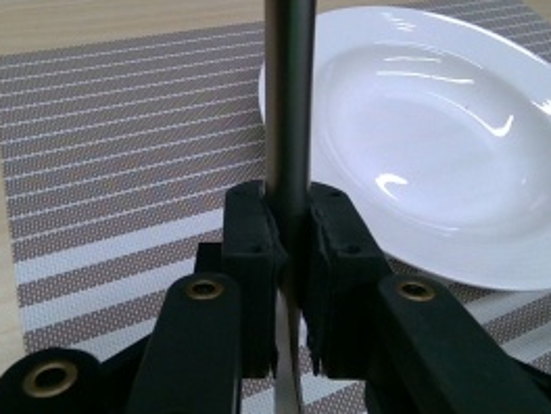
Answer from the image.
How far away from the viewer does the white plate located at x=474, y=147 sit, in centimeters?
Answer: 28.7
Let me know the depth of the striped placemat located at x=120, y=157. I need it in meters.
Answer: 0.240
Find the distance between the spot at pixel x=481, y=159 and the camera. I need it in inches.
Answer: 11.1
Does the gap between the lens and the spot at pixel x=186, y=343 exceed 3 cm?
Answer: Yep
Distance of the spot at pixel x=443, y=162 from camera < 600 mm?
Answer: Yep
